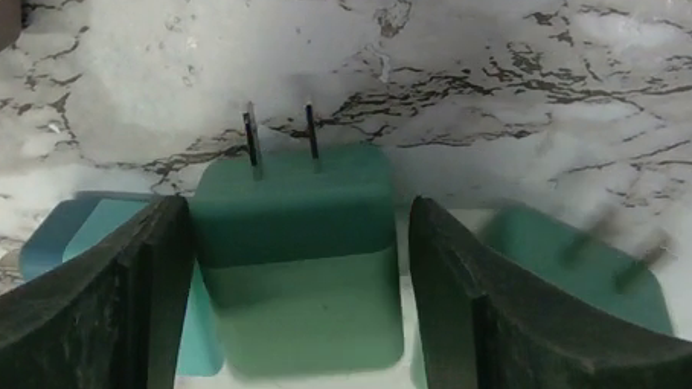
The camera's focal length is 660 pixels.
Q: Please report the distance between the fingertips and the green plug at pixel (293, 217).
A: 1.3cm
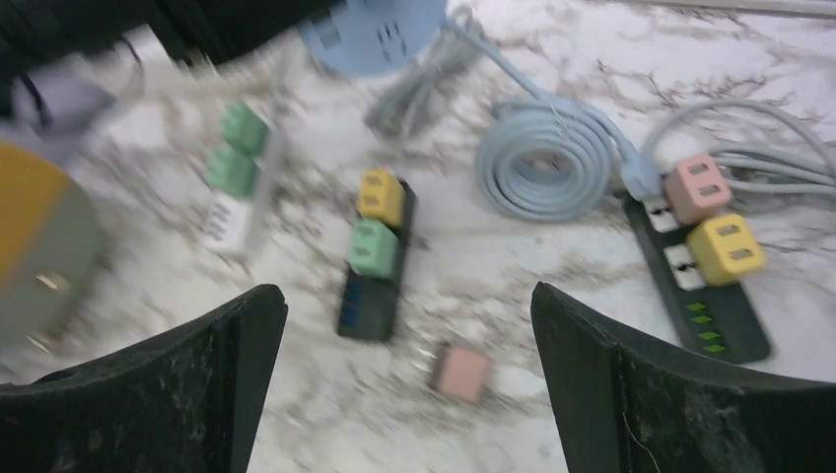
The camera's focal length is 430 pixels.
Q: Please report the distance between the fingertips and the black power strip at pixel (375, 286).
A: 24.4cm
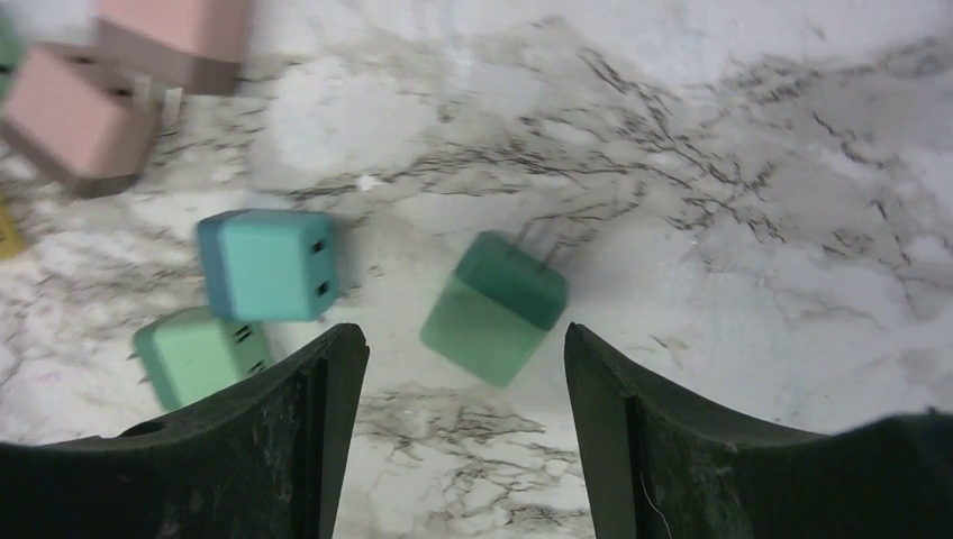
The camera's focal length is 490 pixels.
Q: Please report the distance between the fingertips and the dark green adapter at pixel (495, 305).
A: 2.9cm
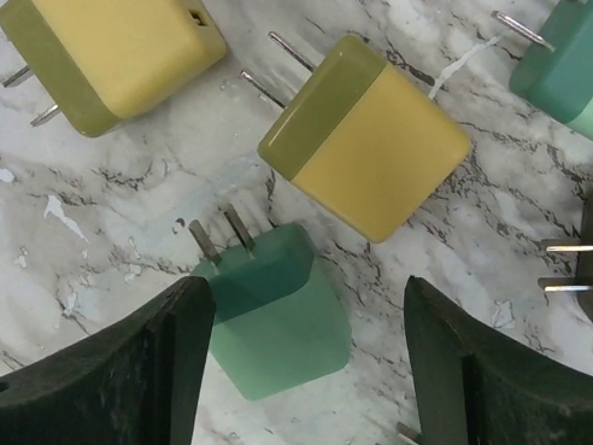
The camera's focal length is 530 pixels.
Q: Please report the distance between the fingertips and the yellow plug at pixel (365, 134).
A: 4.6cm
